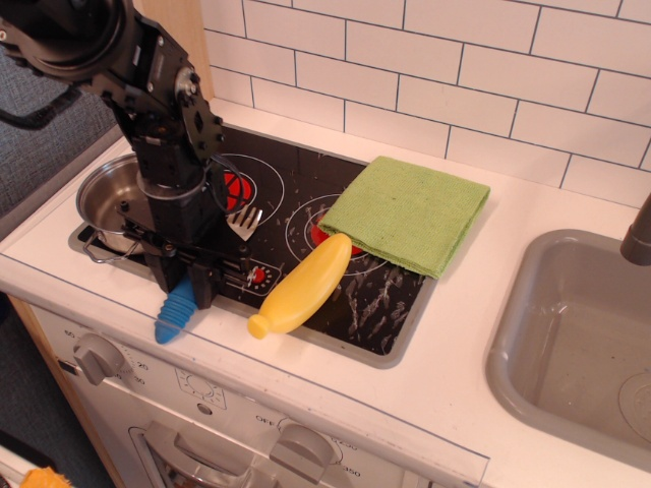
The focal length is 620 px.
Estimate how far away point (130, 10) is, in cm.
24.7
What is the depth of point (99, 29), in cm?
23.7
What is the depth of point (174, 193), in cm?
36.1
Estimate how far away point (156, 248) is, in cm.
41.5
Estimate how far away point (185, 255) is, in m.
0.415
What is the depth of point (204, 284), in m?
0.409
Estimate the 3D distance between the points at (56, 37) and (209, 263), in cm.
19.3
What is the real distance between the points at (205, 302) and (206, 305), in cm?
0.4
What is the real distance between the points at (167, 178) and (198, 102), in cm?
5.1
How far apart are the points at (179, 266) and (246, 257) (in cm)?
7.9
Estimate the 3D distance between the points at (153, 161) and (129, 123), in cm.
2.5
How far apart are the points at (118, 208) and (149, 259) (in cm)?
4.0
